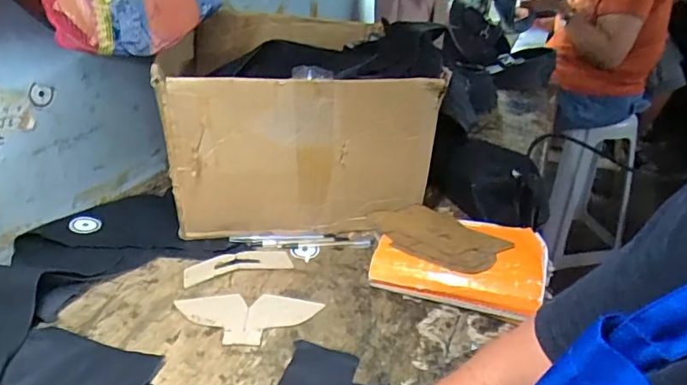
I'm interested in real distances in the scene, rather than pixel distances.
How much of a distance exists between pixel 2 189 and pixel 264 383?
425 mm

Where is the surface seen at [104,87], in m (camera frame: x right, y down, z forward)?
(-0.356, -0.157, 0.732)

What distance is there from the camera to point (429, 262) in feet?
1.99

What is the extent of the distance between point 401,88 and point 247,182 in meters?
0.23

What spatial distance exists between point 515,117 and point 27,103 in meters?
0.95

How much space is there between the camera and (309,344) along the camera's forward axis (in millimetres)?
535

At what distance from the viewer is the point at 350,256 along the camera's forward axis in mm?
679

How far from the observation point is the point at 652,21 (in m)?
1.46

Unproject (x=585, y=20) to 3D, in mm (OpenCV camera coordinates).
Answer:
(696, -496, 1434)

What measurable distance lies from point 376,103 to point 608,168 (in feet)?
6.07

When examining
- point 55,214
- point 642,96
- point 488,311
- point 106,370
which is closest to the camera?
point 106,370

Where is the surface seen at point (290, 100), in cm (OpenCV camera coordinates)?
(-6.3, -10.8, 57.8)

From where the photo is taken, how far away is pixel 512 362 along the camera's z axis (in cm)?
32.8

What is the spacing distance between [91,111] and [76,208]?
0.14 metres

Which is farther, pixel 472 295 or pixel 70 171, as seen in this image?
pixel 70 171

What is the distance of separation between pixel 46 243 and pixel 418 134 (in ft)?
1.69

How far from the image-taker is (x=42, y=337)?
51.2 cm

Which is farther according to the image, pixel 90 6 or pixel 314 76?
pixel 314 76

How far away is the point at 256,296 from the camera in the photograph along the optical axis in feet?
1.97

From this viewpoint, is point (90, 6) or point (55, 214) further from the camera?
point (55, 214)

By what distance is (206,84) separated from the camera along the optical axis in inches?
22.11

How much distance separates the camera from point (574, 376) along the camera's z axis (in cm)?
25.8

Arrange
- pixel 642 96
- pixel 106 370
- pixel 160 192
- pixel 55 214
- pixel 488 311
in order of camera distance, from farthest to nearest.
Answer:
pixel 642 96, pixel 160 192, pixel 55 214, pixel 488 311, pixel 106 370
